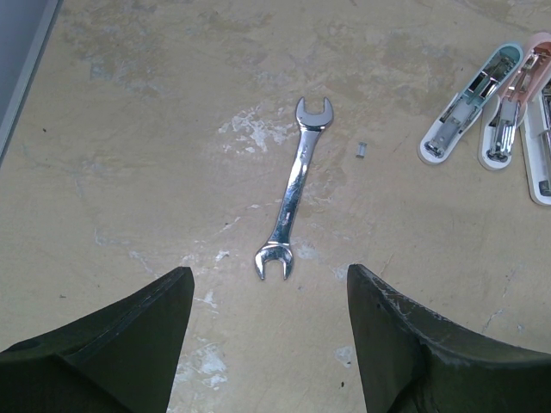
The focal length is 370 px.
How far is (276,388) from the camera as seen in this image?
11.82 inches

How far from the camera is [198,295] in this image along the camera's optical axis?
316 millimetres

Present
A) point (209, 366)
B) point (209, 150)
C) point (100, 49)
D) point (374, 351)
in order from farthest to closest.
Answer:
point (100, 49) → point (209, 150) → point (209, 366) → point (374, 351)

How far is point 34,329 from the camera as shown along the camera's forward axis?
12.40 inches

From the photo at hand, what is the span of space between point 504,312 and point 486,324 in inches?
0.76

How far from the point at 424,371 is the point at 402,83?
333 mm

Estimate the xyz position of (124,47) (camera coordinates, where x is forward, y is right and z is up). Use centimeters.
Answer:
(36.3, -14.6, 15.4)

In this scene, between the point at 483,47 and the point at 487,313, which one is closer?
the point at 487,313

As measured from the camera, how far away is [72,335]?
7.9cm

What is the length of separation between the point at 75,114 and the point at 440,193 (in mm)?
345

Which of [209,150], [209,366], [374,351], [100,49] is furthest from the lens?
[100,49]

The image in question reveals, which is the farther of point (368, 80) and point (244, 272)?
point (368, 80)

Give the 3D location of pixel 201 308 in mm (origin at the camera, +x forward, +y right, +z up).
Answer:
(314, -63, -86)

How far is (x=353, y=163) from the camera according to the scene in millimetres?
335

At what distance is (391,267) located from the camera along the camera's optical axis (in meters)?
0.316

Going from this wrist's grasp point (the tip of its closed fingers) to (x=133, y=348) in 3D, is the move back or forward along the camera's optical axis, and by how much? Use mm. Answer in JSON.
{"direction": "back", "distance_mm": 58}

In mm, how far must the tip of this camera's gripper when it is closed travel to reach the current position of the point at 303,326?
179

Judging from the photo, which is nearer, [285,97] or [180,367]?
[180,367]

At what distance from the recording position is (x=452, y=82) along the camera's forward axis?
0.348 meters

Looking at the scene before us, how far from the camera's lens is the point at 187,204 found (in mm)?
332

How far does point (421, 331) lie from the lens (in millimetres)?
79

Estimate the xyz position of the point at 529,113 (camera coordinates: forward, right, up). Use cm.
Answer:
(32.6, 23.2, 8.5)

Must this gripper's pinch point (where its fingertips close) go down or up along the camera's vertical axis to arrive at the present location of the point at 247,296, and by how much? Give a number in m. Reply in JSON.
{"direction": "down", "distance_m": 0.050}

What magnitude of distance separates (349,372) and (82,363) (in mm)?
273

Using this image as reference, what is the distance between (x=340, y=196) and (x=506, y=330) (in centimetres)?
18.1

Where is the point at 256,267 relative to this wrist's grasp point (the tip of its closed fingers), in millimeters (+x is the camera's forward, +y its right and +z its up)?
(171, -14, -26)

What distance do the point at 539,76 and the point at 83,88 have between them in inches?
15.95
